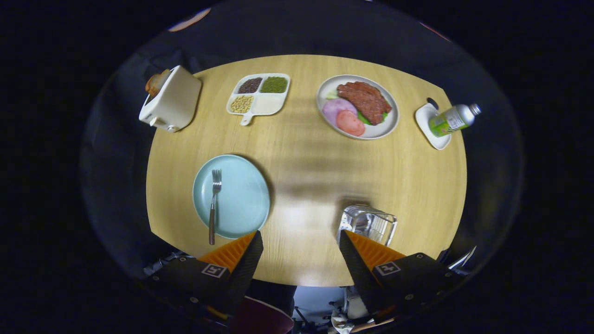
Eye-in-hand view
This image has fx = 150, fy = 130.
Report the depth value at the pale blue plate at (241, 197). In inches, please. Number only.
12.4
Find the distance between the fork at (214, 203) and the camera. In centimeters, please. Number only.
31.3
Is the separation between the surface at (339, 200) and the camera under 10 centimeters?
no
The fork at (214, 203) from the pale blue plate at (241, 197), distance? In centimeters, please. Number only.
7.8
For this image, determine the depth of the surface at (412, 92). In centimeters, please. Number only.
32.1
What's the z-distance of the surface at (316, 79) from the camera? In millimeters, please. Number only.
343
